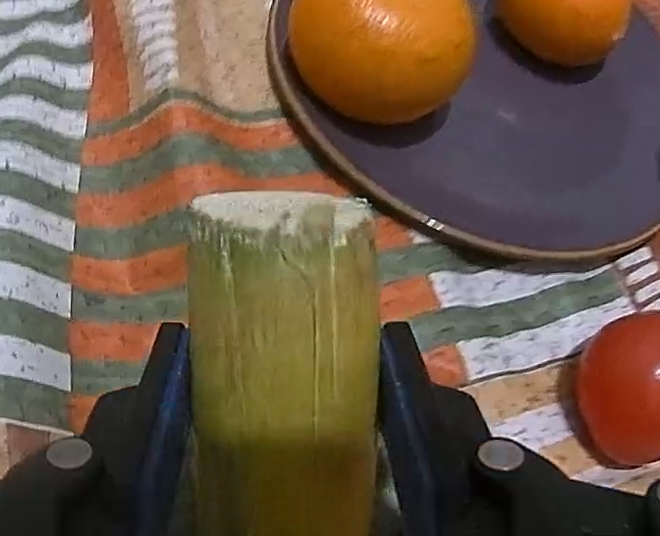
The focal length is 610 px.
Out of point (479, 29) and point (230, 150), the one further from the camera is point (479, 29).
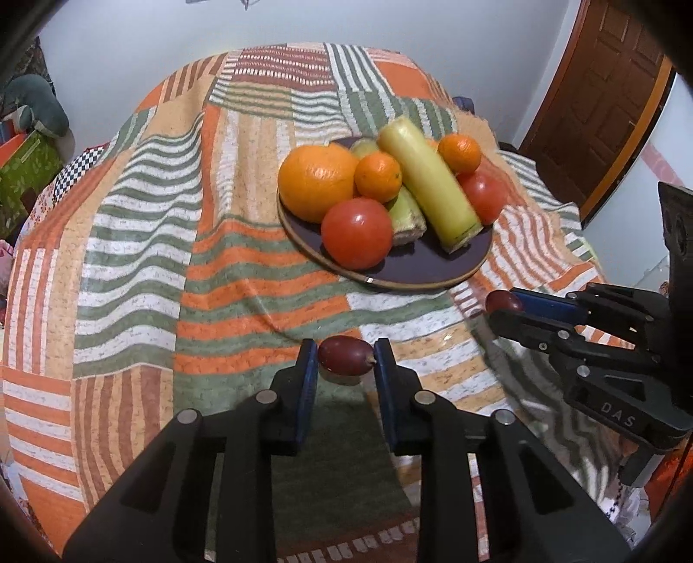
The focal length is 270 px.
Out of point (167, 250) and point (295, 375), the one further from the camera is point (167, 250).
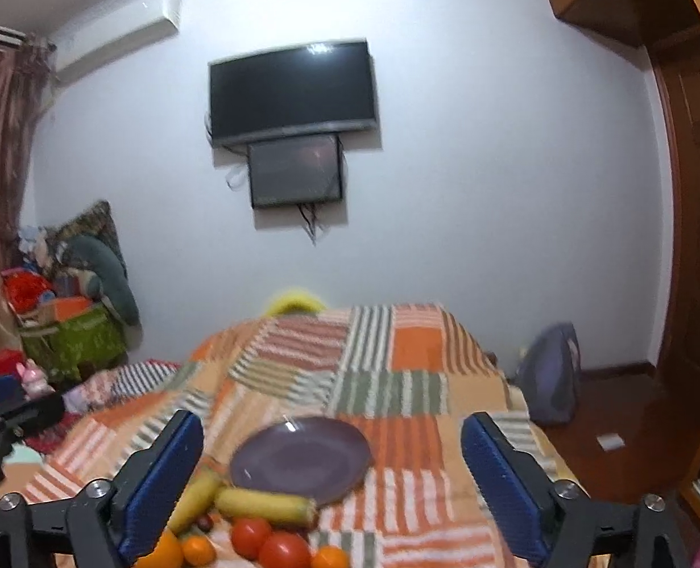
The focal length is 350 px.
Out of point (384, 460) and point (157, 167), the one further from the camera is point (157, 167).
